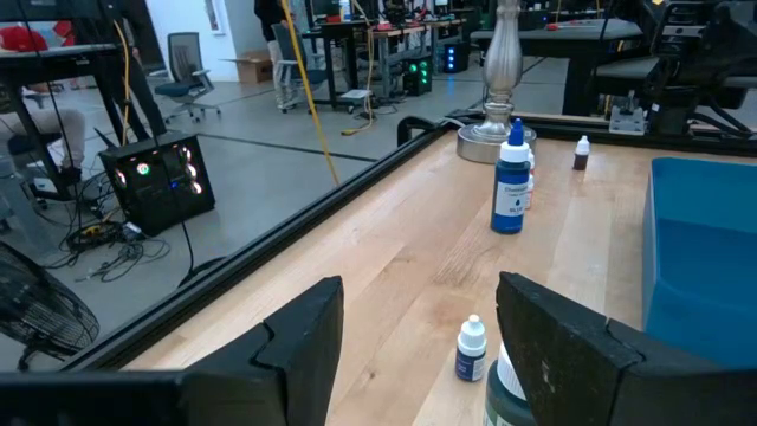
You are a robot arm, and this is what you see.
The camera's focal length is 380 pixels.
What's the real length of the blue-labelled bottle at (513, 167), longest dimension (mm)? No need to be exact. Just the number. 114
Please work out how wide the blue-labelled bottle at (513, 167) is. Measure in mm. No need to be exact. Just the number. 31
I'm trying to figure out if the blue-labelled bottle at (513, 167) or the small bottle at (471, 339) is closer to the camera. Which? small bottle
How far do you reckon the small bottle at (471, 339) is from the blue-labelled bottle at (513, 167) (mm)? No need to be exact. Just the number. 204
